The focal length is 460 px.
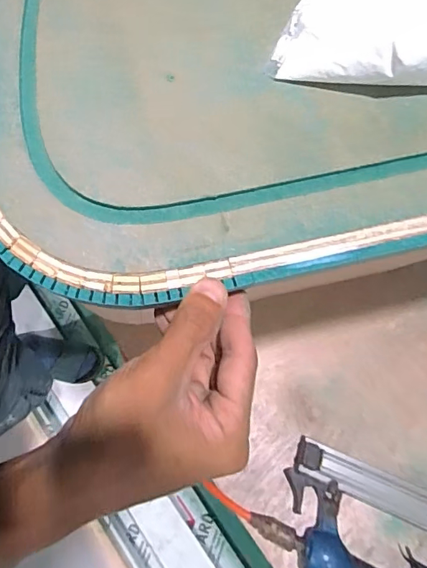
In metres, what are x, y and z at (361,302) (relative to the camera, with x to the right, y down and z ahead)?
(0.193, 0.013, 0.677)

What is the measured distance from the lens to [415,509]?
631 millimetres

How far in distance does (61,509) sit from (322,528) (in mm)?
451

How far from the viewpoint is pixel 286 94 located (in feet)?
0.974

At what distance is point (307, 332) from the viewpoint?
65.9 cm

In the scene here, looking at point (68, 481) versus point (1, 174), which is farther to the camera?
point (1, 174)

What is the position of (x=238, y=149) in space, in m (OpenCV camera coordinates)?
(0.015, -0.089, 0.288)

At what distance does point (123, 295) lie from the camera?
10.47 inches

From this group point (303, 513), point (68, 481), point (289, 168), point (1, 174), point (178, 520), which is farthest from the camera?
point (178, 520)

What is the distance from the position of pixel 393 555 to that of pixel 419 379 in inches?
7.91

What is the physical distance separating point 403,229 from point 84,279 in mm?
194

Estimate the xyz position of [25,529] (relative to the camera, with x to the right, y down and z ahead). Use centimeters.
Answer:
(-9.2, 11.3, 23.8)

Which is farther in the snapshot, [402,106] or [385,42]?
[402,106]

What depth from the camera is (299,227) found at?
0.287m

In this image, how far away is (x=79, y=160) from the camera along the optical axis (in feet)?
0.888

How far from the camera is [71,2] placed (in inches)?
11.28

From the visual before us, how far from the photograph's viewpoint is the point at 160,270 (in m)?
0.271

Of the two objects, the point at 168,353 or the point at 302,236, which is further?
the point at 302,236

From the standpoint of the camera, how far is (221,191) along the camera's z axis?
283 millimetres

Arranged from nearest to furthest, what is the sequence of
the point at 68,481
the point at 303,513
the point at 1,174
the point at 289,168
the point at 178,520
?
1. the point at 68,481
2. the point at 1,174
3. the point at 289,168
4. the point at 303,513
5. the point at 178,520

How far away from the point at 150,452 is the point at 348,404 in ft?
1.562

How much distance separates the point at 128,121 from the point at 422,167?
19.1 cm

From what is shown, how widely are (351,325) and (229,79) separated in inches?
17.77
